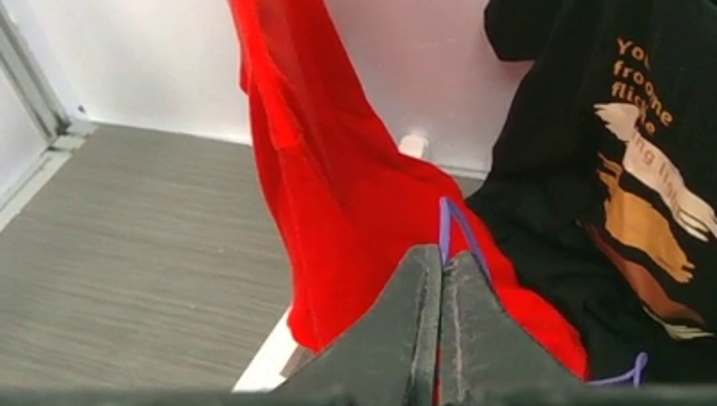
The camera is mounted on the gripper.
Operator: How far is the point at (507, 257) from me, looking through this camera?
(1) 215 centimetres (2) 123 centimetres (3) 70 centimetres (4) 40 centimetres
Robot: 3
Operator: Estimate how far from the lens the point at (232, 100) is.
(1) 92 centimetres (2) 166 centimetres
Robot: 1
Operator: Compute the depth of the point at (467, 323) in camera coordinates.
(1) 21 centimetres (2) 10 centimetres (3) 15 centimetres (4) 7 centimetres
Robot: 2
